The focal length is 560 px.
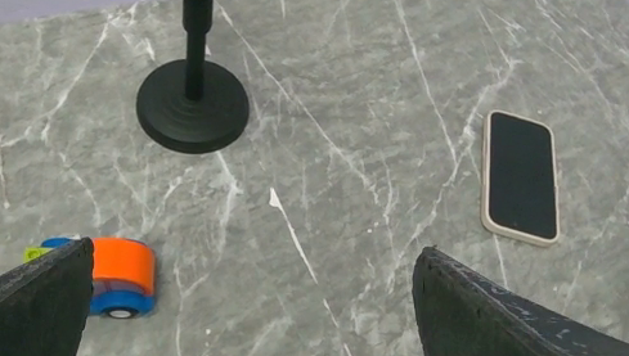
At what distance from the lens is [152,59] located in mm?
571

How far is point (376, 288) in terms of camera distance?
1.594ft

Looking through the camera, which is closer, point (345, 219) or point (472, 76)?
point (345, 219)

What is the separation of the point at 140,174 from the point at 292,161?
14.4cm

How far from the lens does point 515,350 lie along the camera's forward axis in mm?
89

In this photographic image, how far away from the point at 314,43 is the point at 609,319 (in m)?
0.405

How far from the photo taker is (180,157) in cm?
51.5

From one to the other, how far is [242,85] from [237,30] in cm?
8.1

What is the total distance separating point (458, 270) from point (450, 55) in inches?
23.11

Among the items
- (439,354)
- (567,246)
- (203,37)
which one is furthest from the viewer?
(567,246)

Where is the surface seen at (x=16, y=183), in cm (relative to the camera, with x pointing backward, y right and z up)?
(-46.4, -26.0, -0.4)

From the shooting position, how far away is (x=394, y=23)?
26.81 inches

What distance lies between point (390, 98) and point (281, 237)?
215mm

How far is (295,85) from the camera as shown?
593 mm

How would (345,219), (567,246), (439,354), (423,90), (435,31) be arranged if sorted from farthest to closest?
(435,31), (423,90), (567,246), (345,219), (439,354)

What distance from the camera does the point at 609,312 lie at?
52.4 centimetres

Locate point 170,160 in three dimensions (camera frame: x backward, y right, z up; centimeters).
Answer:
(-51.1, -13.5, 1.7)

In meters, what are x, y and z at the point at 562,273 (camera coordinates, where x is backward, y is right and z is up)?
(-0.537, 0.232, -0.090)

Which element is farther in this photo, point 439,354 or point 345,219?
point 345,219

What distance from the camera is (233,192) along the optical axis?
506mm

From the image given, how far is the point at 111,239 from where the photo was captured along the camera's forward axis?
402 mm

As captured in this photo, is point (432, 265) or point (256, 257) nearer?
point (432, 265)

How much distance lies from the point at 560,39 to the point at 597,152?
17.7cm
